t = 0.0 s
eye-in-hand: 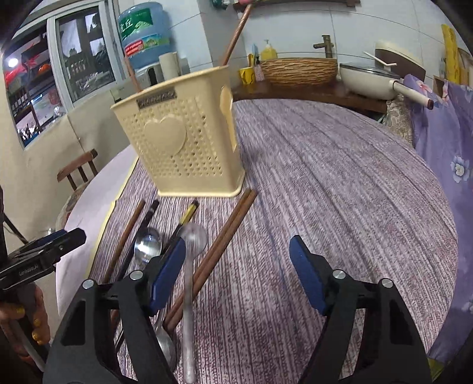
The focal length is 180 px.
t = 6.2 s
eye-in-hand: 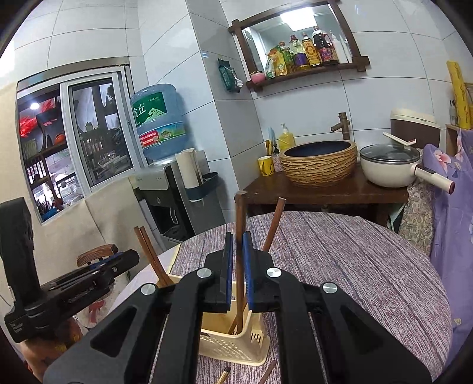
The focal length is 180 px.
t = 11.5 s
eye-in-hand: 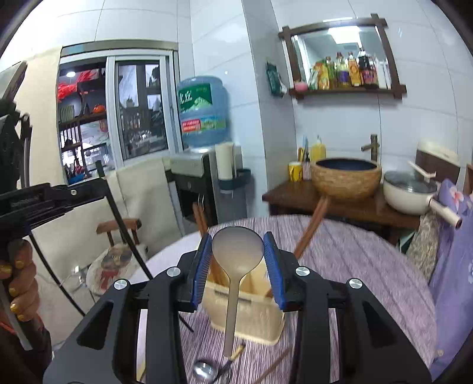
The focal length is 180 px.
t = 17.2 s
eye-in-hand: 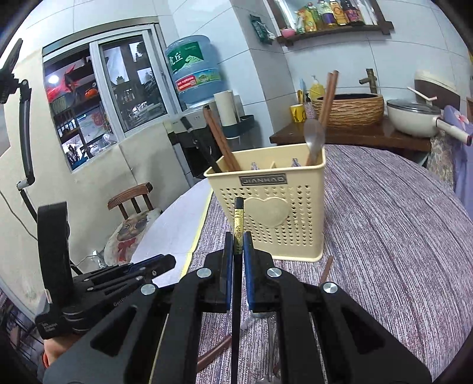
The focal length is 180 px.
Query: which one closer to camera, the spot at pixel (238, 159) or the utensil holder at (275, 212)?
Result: the utensil holder at (275, 212)
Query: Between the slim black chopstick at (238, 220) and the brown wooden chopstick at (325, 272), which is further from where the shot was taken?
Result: the brown wooden chopstick
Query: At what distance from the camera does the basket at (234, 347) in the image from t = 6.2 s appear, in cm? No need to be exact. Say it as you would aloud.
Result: fourteen centimetres
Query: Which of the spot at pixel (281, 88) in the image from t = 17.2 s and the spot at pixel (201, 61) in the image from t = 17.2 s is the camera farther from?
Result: the spot at pixel (281, 88) in the image from t = 17.2 s
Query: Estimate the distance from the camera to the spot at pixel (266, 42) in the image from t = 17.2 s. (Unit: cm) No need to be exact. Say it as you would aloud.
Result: seventy-six centimetres
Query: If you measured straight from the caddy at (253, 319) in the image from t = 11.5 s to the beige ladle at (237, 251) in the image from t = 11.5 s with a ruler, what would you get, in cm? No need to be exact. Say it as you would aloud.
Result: seventeen centimetres
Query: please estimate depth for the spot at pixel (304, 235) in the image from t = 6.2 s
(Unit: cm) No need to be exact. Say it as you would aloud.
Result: forty-seven centimetres
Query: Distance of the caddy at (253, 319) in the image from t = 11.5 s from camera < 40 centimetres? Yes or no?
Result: yes
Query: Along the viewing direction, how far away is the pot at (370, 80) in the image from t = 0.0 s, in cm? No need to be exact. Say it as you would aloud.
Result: forty-three centimetres
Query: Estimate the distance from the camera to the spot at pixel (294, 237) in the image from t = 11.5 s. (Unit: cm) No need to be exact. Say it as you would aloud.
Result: fifty-four centimetres
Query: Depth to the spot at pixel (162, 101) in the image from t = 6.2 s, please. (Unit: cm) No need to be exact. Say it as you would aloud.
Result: seventy-six centimetres
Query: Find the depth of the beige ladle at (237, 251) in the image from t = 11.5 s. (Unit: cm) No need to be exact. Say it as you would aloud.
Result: twelve centimetres
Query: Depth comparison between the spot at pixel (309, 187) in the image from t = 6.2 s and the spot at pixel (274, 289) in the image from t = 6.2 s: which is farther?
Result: the spot at pixel (309, 187) in the image from t = 6.2 s
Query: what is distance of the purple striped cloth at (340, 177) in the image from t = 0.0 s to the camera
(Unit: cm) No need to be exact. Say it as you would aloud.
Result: twenty-three centimetres
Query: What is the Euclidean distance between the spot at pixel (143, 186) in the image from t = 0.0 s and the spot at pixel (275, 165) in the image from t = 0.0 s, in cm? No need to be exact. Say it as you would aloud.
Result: twenty-three centimetres
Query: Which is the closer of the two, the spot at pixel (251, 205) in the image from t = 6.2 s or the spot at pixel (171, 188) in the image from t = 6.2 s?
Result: the spot at pixel (171, 188) in the image from t = 6.2 s
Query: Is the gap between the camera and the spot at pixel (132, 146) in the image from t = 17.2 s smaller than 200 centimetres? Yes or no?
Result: yes
